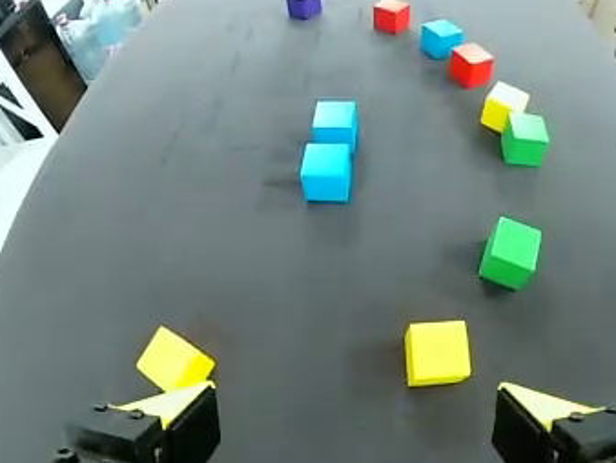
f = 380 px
(1) If I want to set a napkin beside the blue cube near x=327, y=166 on the side away from the green cube near x=513, y=245, which side of the blue cube near x=327, y=166 is that in the image, left or right?
Solution: left
(2) If this photo were flipped upside down, would the green cube near x=513, y=245 appear above the yellow cube near x=436, y=345?
Solution: no
(3) For a person standing opposite the camera and facing it, which side of the green cube near x=513, y=245 is the blue cube near x=327, y=166 on from their point of view, right or left?
Solution: right
